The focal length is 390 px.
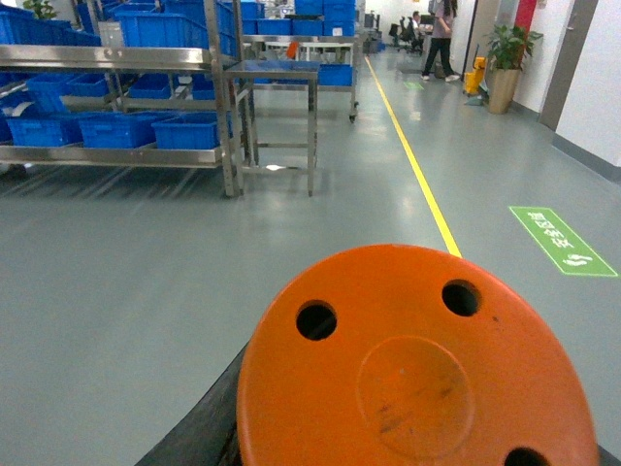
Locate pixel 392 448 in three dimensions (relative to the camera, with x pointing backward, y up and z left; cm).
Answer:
(-6.7, -3.5, -1.3)

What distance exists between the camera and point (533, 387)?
7.1cm

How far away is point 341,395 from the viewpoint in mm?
72

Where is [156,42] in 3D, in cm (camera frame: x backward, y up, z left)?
(-199.7, 102.9, 82.5)

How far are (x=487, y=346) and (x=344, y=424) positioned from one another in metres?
0.032

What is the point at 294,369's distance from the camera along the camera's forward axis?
0.076 meters

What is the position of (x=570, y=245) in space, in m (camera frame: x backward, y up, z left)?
(-2.123, -0.018, -1.382)

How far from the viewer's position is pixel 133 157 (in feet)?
7.583

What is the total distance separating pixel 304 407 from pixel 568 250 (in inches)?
94.87

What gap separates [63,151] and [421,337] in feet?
9.050

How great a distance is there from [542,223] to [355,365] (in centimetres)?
262.9

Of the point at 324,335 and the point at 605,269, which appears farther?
the point at 605,269

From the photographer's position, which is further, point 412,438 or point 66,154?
point 66,154

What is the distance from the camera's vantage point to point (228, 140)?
238.2 centimetres

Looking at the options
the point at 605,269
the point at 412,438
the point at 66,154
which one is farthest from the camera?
the point at 66,154

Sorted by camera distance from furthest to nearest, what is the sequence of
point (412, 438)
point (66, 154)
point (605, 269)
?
1. point (66, 154)
2. point (605, 269)
3. point (412, 438)

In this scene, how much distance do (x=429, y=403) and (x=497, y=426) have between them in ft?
0.039

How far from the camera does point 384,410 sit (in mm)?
70

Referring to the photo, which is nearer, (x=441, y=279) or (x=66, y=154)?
(x=441, y=279)

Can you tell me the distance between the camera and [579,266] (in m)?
1.943

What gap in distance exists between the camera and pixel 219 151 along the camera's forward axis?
2.375 m

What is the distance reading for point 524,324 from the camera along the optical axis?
3.08 inches
